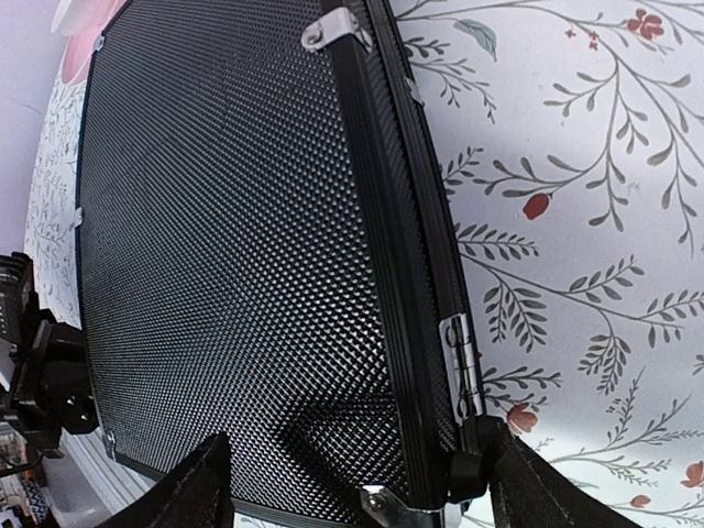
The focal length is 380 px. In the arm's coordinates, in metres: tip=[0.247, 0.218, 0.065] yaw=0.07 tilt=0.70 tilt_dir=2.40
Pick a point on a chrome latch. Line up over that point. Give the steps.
Chrome latch: at (341, 22)
Where the gripper would land: (358, 453)
Error right in the image ≈ 0.002 m
Error up in the image ≈ 0.120 m
Image right, in the arm's axes = (cos(yaw), sin(yaw)) = (cos(0.07), sin(0.07)) = (0.998, 0.070)
Image up, in the arm's axes = (-sin(yaw), cos(yaw)) = (-0.070, 0.998)
Move = error right * image right + error up * image up = 0.002 * (0.998, 0.070) + 0.120 * (-0.070, 0.998) = (-0.006, 0.120) m
New position = tip + move = (0.247, 0.218) + (-0.006, 0.120) = (0.241, 0.338) m
Length of the move = sqrt((-0.006)^2 + 0.120^2) = 0.120 m
Lined up already (within 0.02 m)? 0.120 >= 0.02, so no
